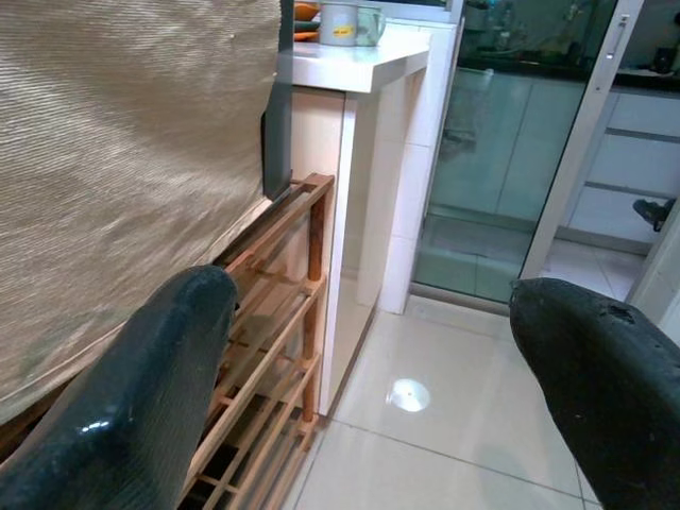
<question>So how far away from us is pixel [146, 235] in this picture?</question>
<answer>29.2 cm</answer>
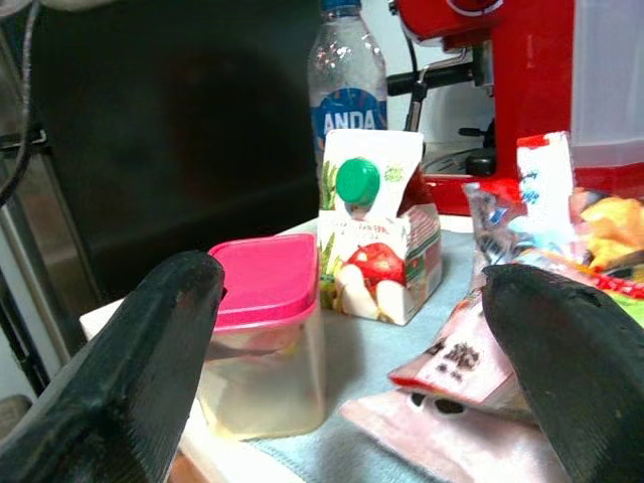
<question>So how far away from us is pixel [13, 281] in this picture?</question>
<answer>45.3 cm</answer>
